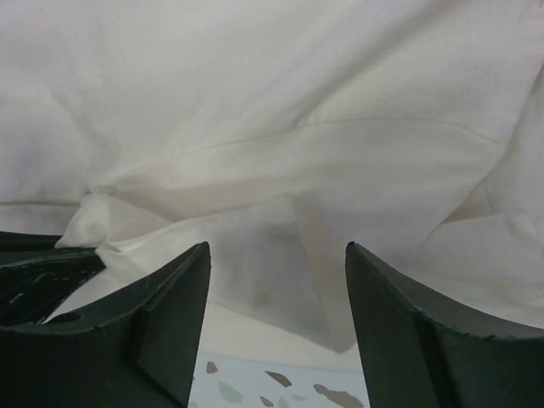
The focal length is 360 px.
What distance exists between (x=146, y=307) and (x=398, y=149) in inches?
5.20

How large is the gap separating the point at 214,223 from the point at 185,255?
0.066 metres

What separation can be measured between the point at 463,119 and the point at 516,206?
1.79 inches

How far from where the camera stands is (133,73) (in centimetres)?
20.5

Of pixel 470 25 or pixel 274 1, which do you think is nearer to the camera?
pixel 470 25

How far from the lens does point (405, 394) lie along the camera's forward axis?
0.261ft

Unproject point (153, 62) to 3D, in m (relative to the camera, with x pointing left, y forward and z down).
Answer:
(0.065, 0.200, -0.077)

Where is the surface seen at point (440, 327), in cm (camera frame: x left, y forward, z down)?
(-3.1, 6.5, 2.3)

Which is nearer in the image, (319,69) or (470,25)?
(470,25)

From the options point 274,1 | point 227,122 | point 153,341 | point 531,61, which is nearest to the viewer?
point 153,341

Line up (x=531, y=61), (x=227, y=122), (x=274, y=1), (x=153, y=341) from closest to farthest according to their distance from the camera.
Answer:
(x=153, y=341) < (x=531, y=61) < (x=274, y=1) < (x=227, y=122)

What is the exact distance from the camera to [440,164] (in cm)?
16.4

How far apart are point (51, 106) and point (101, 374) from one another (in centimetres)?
22.5

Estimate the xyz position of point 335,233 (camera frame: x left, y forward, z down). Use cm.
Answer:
(-3.4, 19.1, 1.6)

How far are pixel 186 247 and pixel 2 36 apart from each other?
0.181 m

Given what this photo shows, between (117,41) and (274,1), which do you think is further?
(117,41)

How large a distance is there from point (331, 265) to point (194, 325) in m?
0.093

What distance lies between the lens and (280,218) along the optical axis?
0.624ft

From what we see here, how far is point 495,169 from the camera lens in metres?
0.156

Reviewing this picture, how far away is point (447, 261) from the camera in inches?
6.52

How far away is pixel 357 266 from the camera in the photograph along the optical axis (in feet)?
0.421

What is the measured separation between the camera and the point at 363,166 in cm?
17.6

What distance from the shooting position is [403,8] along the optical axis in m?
0.152
